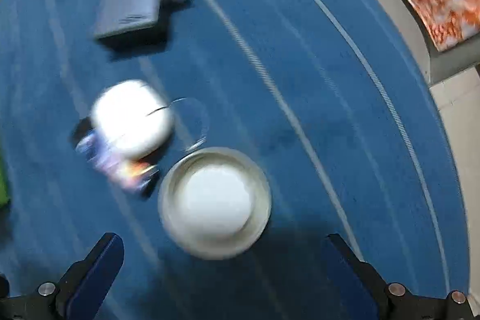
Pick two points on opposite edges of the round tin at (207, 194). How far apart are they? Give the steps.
True size ~ 6.9 cm
Edges: (176, 163), (255, 242)
Size in pixels = sqrt((255 - 176)**2 + (242 - 163)**2) = 112 px
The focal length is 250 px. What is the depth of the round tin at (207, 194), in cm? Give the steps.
Depth = focal length * true size / size in pixels = 250 * 6.9 / 112 = 15.4 cm
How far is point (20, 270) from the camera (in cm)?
21.2
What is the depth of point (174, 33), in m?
0.163
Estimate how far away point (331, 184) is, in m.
0.150
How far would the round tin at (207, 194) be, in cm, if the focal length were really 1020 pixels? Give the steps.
Depth = focal length * true size / size in pixels = 1020 * 6.9 / 112 = 62.8 cm
